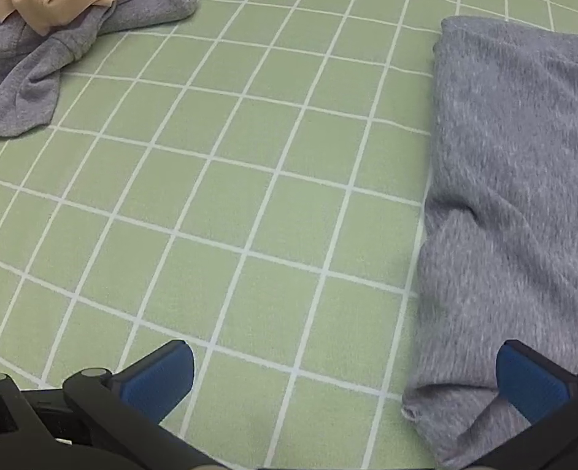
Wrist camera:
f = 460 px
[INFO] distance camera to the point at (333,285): 20.4 centimeters
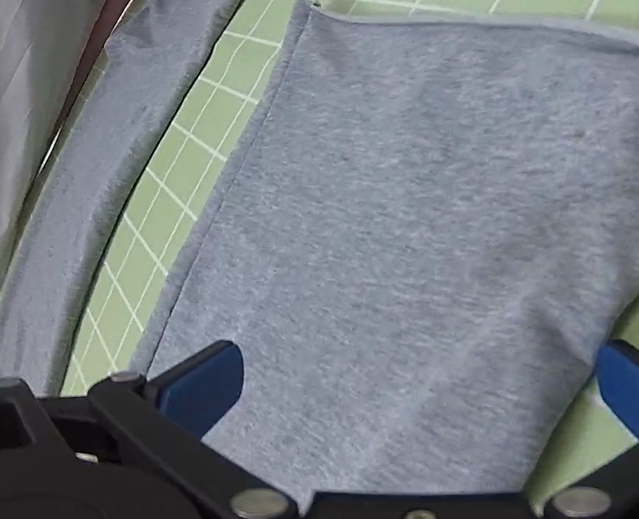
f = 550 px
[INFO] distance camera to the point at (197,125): 35.9 centimeters
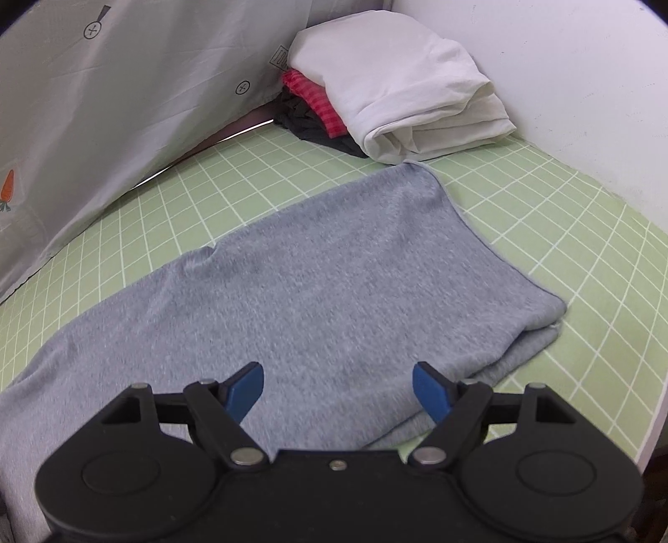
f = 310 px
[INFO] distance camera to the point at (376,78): 34.4 centimeters
